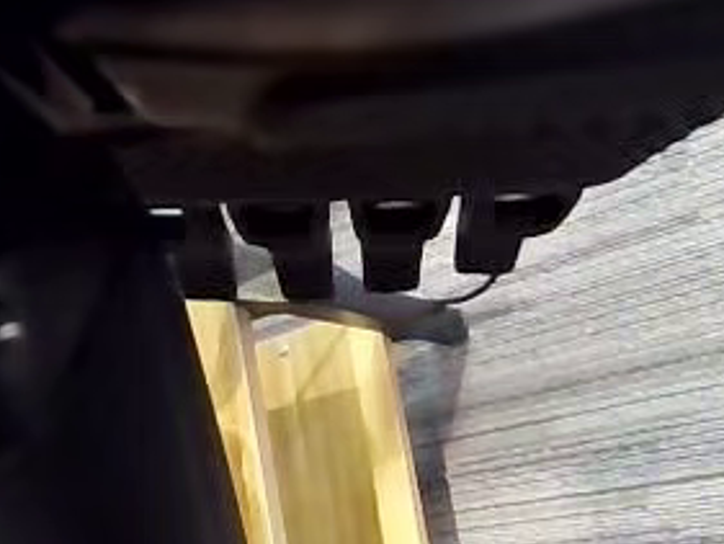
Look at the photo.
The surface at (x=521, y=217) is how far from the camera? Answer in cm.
It's 10.8 cm away.

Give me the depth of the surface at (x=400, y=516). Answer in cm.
Roughly 53.4 cm.

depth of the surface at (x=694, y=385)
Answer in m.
Estimated at 0.548 m.

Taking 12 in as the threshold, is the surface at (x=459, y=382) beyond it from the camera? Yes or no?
yes

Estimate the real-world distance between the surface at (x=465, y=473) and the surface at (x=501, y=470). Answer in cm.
Looks like 3.0 cm.

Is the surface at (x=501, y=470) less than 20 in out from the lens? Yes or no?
no

